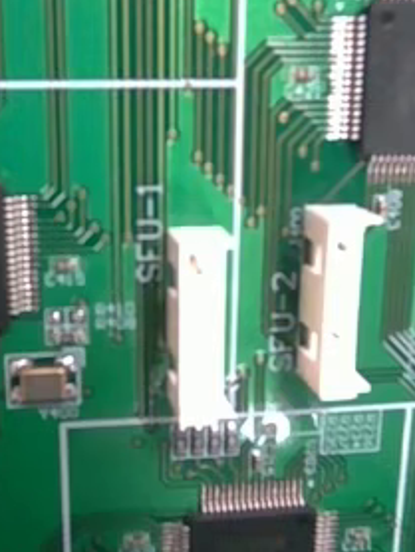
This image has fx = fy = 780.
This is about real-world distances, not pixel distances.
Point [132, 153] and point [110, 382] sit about 1.6 cm from each other.
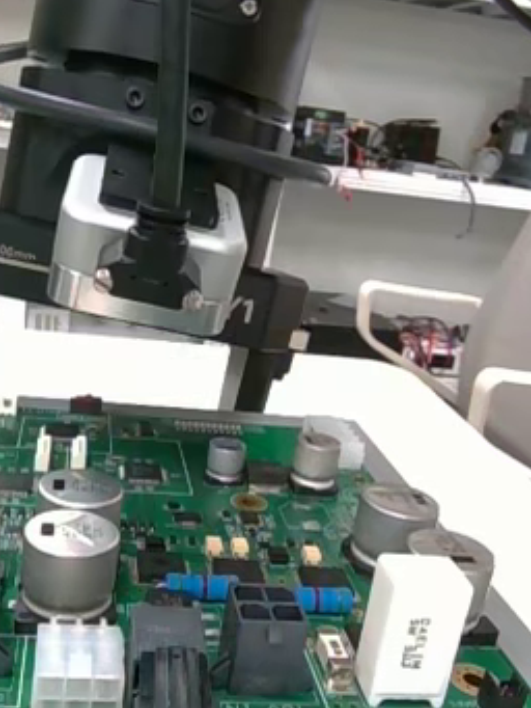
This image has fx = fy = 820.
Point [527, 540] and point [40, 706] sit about 49.6 cm from each other.
